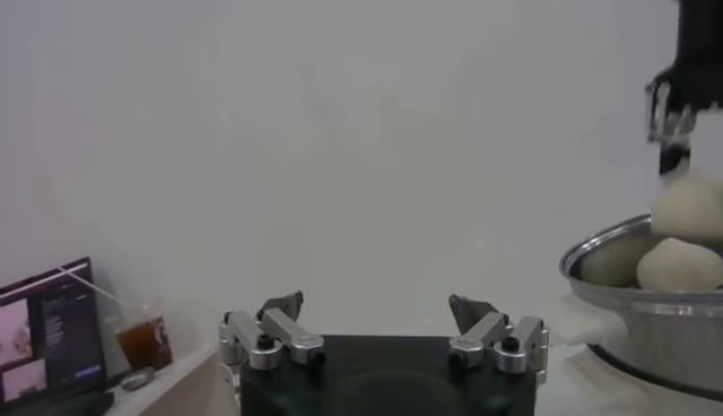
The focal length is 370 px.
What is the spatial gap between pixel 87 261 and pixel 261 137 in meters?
0.446

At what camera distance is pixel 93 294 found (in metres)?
0.739

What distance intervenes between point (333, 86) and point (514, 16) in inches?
13.52

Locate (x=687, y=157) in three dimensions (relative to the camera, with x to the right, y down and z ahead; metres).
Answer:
(0.279, -0.045, 0.317)

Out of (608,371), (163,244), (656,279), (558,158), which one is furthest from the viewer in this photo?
(163,244)

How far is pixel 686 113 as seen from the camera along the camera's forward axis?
0.310m

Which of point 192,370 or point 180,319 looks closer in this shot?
point 192,370

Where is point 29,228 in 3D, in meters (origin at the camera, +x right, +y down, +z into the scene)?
(-0.701, 0.040, 0.773)

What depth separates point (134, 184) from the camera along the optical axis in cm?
74.3

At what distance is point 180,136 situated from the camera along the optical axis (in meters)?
0.727

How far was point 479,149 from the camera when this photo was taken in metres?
0.670

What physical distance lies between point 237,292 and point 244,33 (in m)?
0.499

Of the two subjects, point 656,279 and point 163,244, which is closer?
point 656,279

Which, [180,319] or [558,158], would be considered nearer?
[558,158]

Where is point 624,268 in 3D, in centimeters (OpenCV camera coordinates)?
(30.7, 6.9, 43.3)

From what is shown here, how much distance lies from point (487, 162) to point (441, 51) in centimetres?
21.6

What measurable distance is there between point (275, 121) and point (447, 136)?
32.5 cm

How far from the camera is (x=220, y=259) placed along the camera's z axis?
0.735 m

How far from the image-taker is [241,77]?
0.707m

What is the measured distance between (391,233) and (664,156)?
435 millimetres

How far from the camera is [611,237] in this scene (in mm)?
449

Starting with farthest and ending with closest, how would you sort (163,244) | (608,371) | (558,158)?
(163,244) > (558,158) > (608,371)

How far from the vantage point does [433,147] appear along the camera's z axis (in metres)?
0.679
